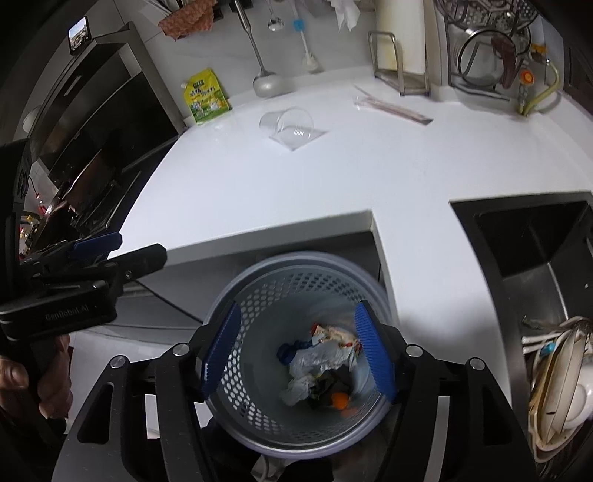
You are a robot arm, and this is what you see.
At what distance from the camera does the spot at (x=415, y=313) appear in cm? Around 16.4 cm.
How long would a straight line from the spot at (x=415, y=313) to the spot at (x=437, y=158) be in cm? The distance is about 22.9 cm.
From the camera, how far is the spot at (x=365, y=121) in cm? Depth: 35.4 cm.
Taking the spot at (x=452, y=273) as the reference, how far behind it is the spot at (x=360, y=283) in depth in cm? Something like 10.1 cm.
How far from the camera would you say the spot at (x=437, y=158) is in cm? It's about 25.7 cm away.
What's the length of the vector from the spot at (x=452, y=273) to the spot at (x=313, y=212) in cm? It comes to 16.1 cm.
How far from the camera would you say the spot at (x=327, y=133) is in cm? It's 35.5 cm away.
